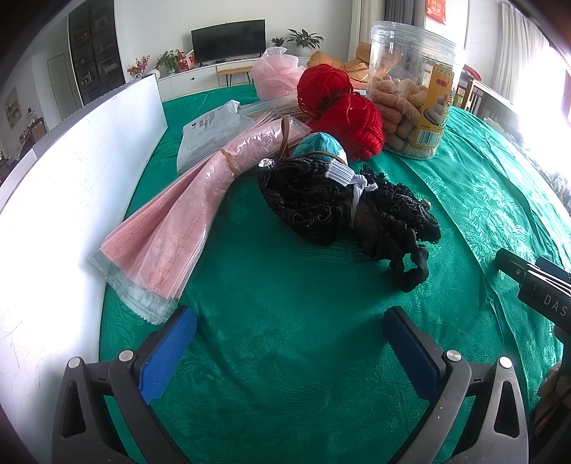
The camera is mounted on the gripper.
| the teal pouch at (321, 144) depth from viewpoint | 5.3 inches |
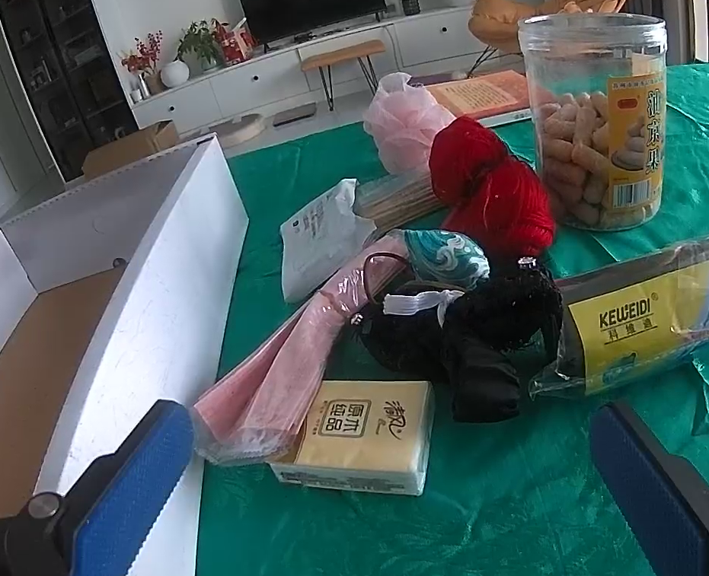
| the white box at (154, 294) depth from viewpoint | 9.4 inches |
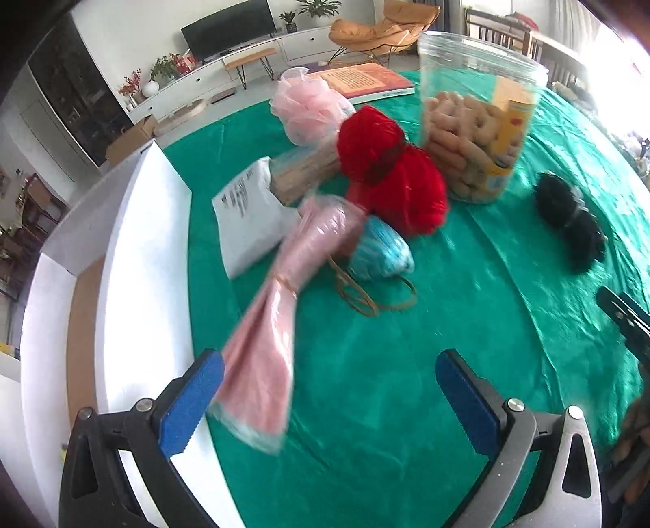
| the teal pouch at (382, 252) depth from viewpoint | 6.2 inches |
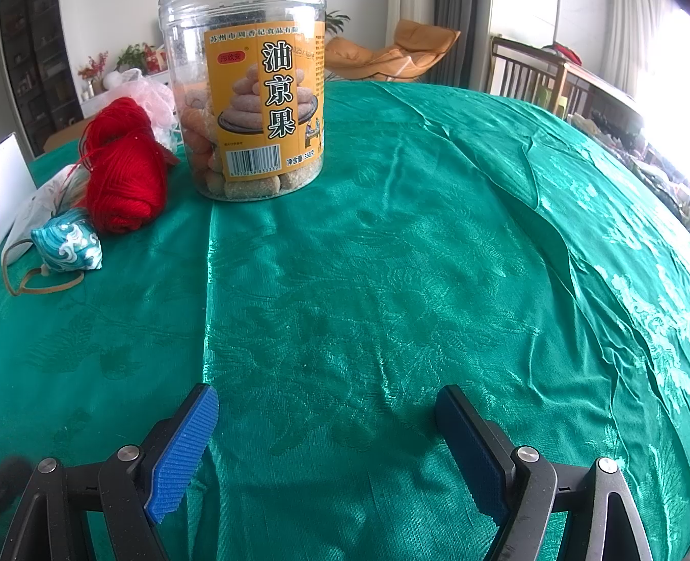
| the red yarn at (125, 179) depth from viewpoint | 6.3 inches |
